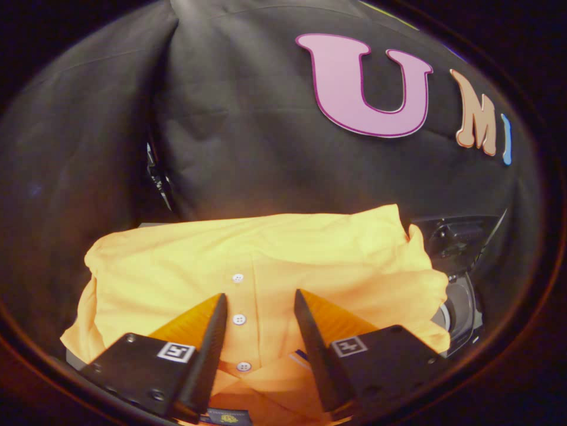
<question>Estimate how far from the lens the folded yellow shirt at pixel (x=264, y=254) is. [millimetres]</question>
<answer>182</answer>
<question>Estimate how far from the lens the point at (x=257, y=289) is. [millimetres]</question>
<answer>144</answer>
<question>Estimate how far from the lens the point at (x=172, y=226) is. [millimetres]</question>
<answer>217</answer>
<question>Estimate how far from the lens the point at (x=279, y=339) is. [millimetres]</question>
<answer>106</answer>
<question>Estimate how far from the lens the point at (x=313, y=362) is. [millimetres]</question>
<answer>72</answer>
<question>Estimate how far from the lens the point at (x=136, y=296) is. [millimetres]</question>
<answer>123</answer>
